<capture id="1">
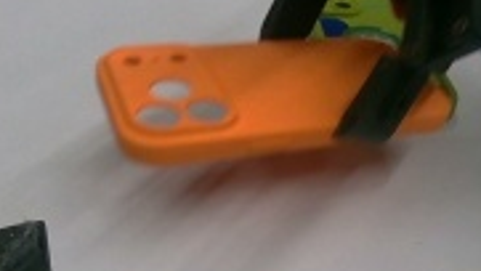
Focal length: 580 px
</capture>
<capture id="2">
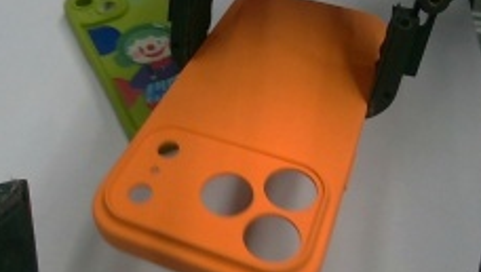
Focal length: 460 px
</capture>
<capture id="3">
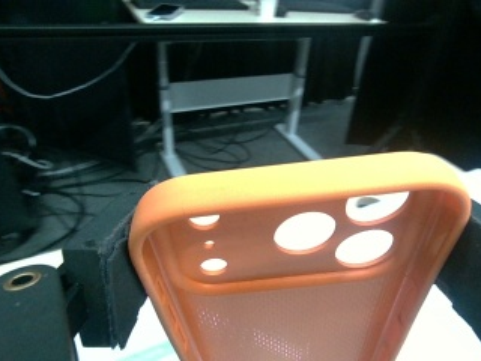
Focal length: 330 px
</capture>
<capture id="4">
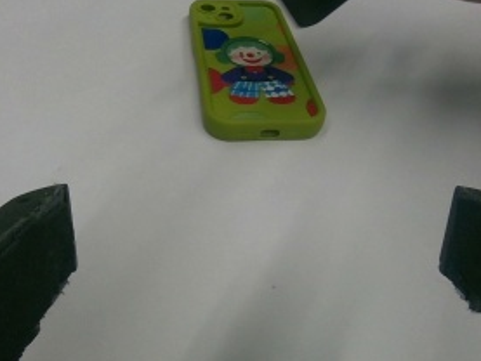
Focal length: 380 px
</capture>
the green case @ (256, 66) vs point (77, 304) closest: point (77, 304)
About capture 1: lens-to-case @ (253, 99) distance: 24.9 centimeters
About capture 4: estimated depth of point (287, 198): 20.5 centimeters
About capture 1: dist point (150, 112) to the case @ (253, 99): 4.5 centimeters
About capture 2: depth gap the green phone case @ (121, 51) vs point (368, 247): 6.2 centimeters
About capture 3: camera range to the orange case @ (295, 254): 8.3 centimeters
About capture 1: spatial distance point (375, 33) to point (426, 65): 18.8 centimeters
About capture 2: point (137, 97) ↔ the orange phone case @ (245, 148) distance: 12.7 centimeters
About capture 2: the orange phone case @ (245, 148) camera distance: 16.1 centimeters
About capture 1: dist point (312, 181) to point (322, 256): 4.9 centimeters
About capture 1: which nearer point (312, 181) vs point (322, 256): point (322, 256)
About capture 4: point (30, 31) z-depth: 27.1 centimeters
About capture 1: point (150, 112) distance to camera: 23.1 centimeters
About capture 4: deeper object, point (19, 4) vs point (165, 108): point (19, 4)
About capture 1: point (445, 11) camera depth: 21.1 centimeters
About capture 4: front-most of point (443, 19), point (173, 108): point (173, 108)
